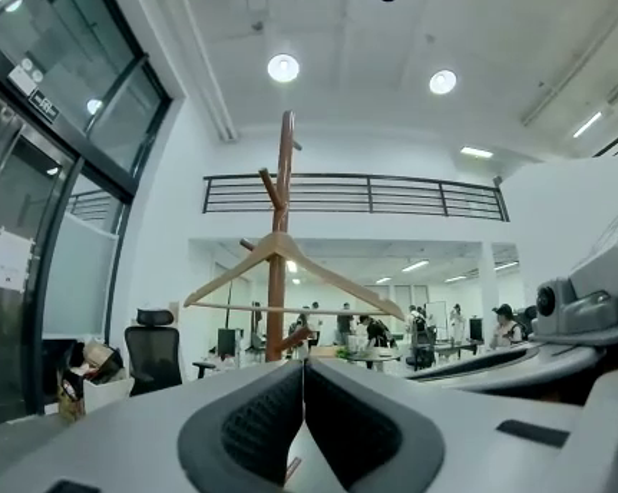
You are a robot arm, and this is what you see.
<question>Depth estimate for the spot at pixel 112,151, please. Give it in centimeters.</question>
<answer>207.0 cm.</answer>
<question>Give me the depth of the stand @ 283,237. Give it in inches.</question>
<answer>16.8 in.</answer>
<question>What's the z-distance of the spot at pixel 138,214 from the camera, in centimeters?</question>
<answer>239.9 cm.</answer>
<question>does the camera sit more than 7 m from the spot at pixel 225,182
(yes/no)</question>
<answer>No.</answer>
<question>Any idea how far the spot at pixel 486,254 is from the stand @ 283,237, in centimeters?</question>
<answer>480.4 cm.</answer>
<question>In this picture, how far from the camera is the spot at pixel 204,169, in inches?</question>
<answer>151.3 in.</answer>
